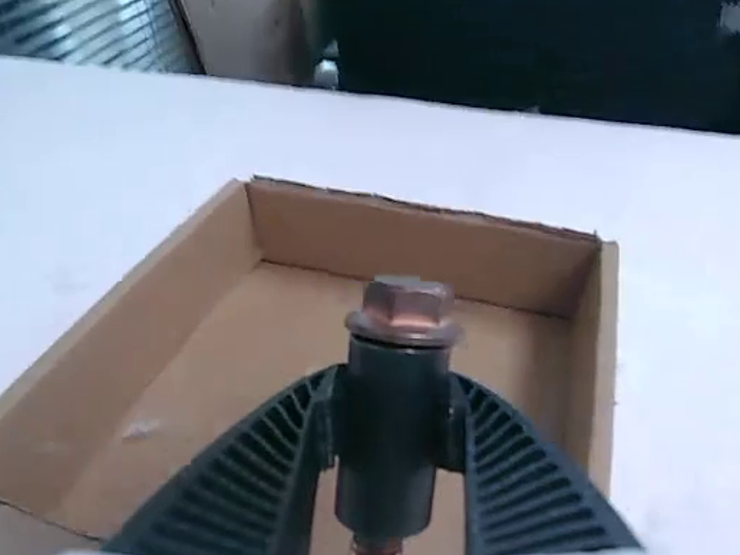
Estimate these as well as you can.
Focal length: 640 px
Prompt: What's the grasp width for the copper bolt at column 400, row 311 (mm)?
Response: About 17 millimetres

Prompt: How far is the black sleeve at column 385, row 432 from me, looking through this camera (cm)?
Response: About 11.7 centimetres

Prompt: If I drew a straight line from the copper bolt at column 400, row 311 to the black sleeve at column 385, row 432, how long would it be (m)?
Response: About 0.022 metres

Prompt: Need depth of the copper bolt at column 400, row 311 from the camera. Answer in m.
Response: About 0.116 metres

